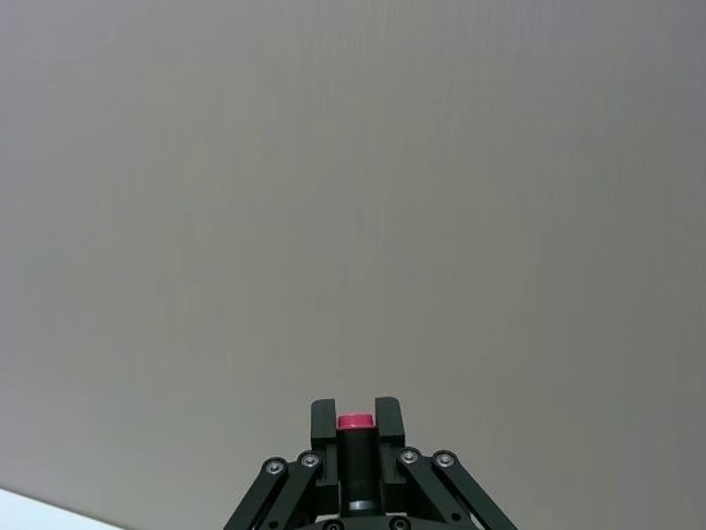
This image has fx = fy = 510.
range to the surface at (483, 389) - 25.6 centimetres
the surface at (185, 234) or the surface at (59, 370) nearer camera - the surface at (185, 234)
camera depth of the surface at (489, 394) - 25.6 centimetres
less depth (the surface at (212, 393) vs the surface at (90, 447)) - the surface at (212, 393)
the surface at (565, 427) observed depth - 24.8 centimetres
